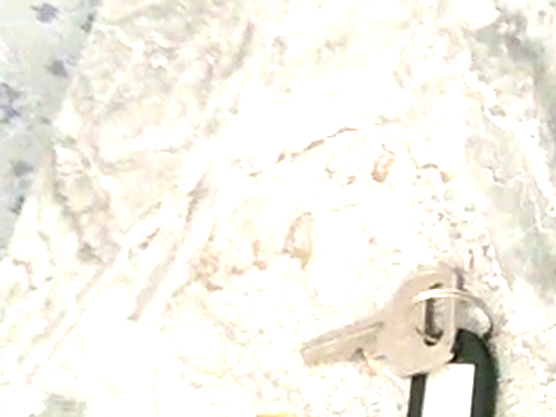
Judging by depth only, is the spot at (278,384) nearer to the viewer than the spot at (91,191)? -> Yes
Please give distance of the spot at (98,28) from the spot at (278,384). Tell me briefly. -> Looks like 258 millimeters.
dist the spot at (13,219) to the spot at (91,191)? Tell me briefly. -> My estimate is 149 millimeters.
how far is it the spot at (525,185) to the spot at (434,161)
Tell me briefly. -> approx 29 millimeters
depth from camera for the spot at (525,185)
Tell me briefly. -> Close to 179 millimeters.
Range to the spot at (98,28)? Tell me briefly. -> The depth is 420 millimeters.
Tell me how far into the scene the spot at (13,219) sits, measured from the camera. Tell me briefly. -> Its depth is about 490 millimeters.
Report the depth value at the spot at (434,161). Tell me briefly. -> 203 millimeters, roughly.
